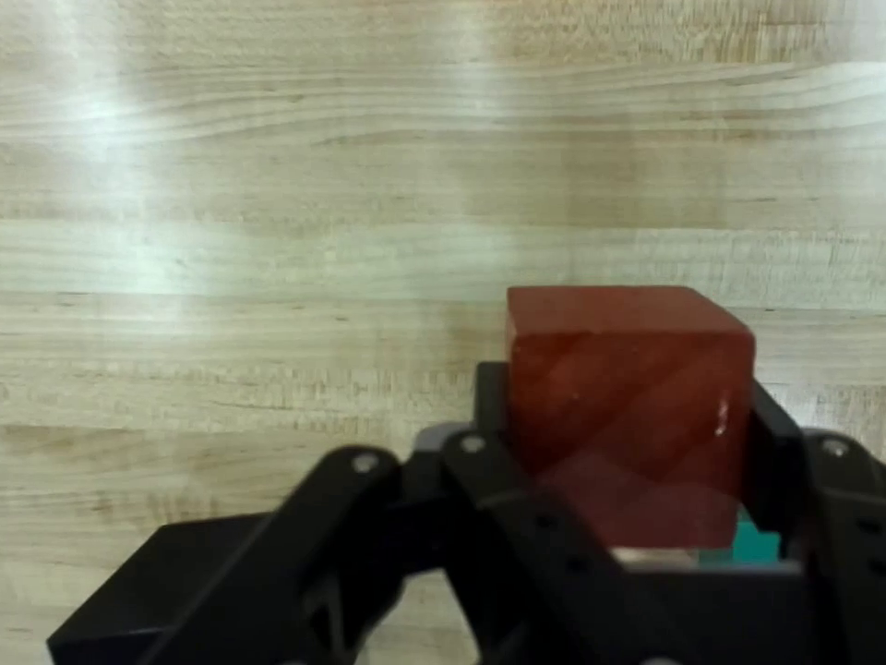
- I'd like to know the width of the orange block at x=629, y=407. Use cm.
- Close to 5.0 cm.
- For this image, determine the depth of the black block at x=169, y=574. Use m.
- About 0.225 m.
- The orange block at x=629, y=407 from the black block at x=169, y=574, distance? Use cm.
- That's roughly 17.2 cm.
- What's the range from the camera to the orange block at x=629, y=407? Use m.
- It's 0.140 m away.
